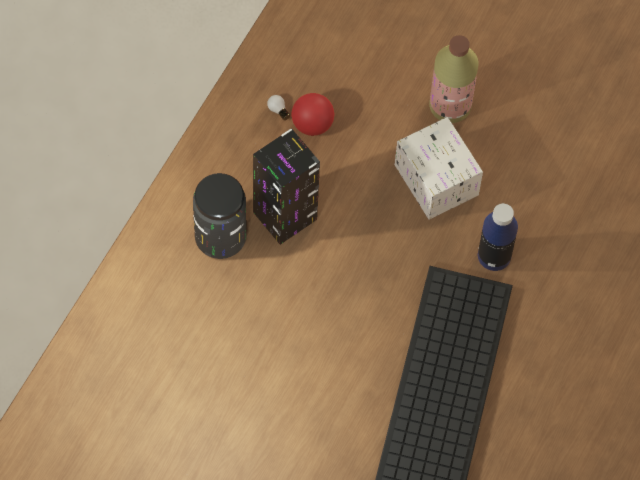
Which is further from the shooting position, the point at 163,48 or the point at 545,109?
the point at 163,48

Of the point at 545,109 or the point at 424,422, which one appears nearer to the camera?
the point at 424,422

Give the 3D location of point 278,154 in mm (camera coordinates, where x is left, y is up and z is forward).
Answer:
(61, 125, 3589)

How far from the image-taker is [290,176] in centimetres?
357.4

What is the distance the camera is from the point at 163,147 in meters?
4.499

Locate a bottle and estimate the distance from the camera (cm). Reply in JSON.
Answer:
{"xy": [498, 238], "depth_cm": 363.7}

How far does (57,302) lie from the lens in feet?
14.310

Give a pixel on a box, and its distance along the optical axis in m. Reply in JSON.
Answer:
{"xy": [438, 168], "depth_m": 3.716}

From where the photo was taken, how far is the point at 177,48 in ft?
15.056

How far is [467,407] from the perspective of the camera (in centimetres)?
362.0

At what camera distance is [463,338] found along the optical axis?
12.033ft

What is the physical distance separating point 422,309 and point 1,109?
117.1 cm

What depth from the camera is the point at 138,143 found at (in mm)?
4502

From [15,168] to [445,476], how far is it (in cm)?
125.9

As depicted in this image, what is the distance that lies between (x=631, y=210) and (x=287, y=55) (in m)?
0.597

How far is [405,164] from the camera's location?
375.1cm

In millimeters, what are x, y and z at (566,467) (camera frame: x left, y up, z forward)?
(-363, -335, 3602)

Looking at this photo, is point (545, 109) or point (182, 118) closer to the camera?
point (545, 109)

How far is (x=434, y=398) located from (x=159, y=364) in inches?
16.29
